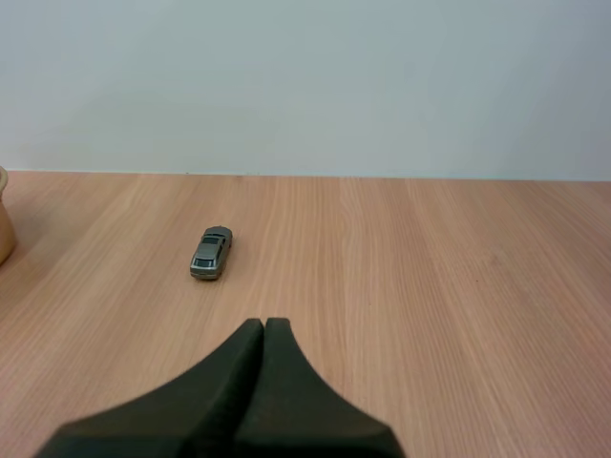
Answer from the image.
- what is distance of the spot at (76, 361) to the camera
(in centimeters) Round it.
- 25 centimeters.
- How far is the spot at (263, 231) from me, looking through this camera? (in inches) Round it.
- 15 inches.
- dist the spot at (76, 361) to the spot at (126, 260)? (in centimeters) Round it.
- 11 centimeters.
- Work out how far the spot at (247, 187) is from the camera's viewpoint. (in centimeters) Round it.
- 46 centimeters.
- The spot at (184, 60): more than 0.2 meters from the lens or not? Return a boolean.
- True
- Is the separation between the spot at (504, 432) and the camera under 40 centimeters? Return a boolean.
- True
